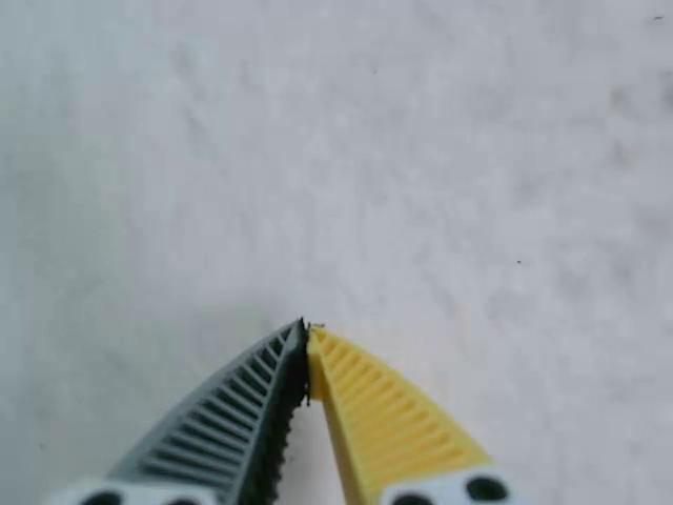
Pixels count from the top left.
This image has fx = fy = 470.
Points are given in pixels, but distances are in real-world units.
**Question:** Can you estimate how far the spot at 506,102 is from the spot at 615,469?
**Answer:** Around 112 mm, point to point.

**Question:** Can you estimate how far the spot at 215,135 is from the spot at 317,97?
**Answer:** Around 38 mm, point to point.

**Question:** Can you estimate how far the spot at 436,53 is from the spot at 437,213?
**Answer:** Around 55 mm, point to point.

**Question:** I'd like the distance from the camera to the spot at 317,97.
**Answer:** Around 163 mm.

